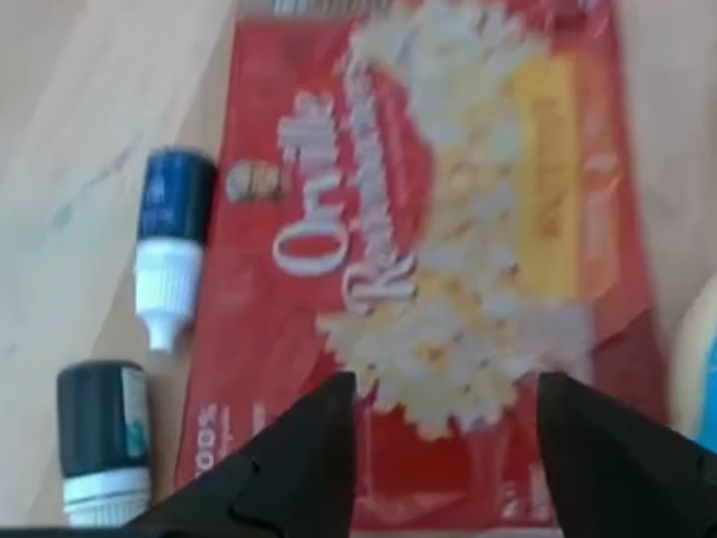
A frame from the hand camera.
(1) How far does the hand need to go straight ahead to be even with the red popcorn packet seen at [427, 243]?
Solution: Estimated 1.4 in.
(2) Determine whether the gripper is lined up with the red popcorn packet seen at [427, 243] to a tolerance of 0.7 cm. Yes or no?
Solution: No.
